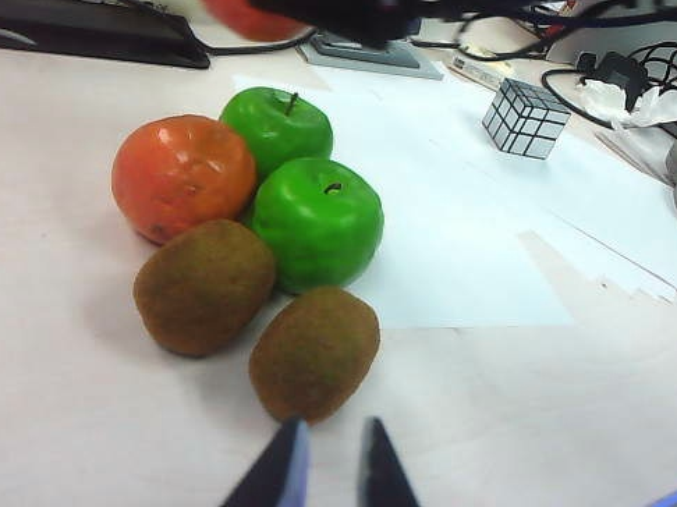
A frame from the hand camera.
A mislabeled point sits on the kiwi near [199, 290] although it was supposed to mark the apple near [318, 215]. Is the mistake an offset to the left or right?
[1] right [2] left
Answer: [2]
To reach the apple starting at the kiwi, which would be the wrong way to move in the image, left or right?
[1] right [2] left
Answer: [2]
